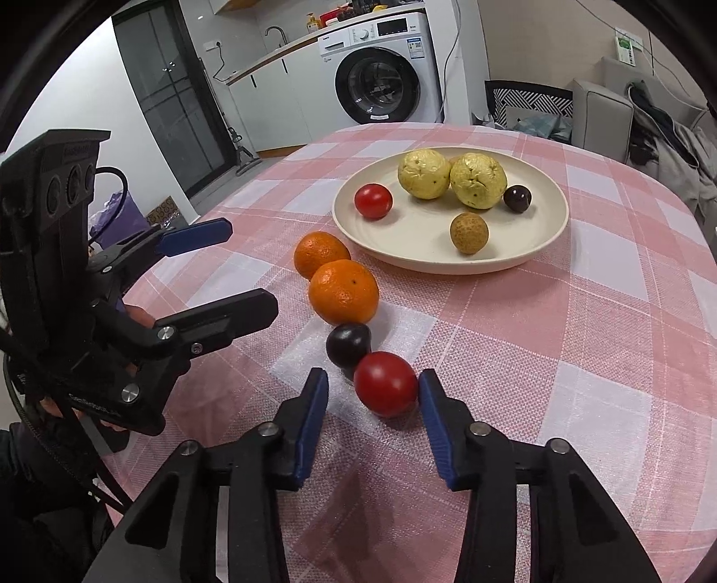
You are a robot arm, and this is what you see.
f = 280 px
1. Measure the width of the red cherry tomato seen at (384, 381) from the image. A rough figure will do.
31 mm
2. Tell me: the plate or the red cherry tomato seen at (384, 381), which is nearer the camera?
the red cherry tomato
